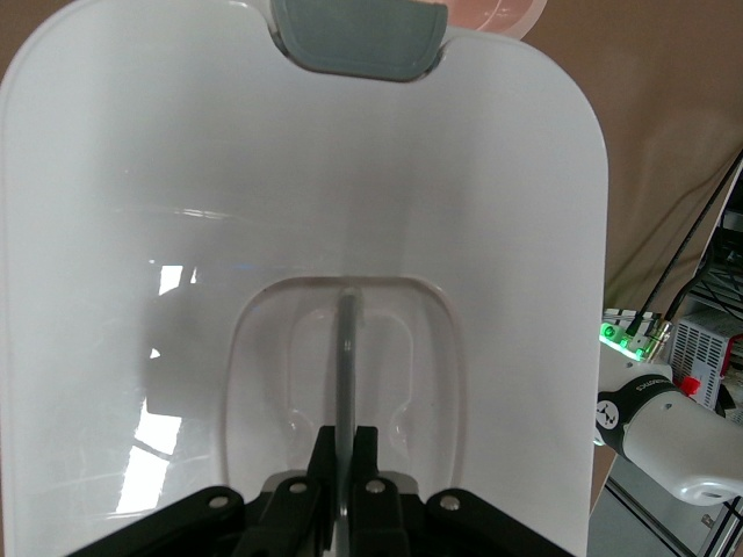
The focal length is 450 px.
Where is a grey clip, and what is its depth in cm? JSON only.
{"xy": [358, 35], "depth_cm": 16.7}
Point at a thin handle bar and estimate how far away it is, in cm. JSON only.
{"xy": [346, 384], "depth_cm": 16.2}
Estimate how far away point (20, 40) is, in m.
0.365
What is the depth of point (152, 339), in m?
0.173
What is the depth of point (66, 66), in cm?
15.0
